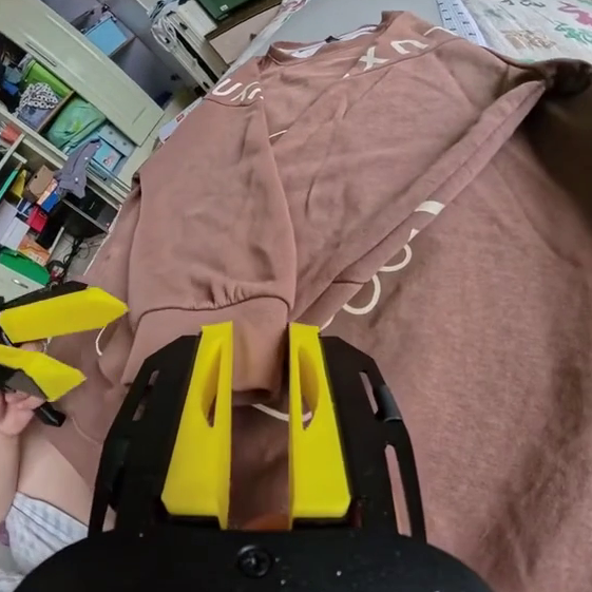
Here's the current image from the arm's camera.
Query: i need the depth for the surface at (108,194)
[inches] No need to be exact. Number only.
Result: 79
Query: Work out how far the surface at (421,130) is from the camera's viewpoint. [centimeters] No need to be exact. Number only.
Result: 24
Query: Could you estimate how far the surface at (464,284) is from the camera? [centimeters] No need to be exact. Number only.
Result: 17
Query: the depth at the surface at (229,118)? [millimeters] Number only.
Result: 454
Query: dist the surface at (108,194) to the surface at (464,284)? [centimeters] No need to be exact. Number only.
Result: 254
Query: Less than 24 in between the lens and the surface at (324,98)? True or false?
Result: True.
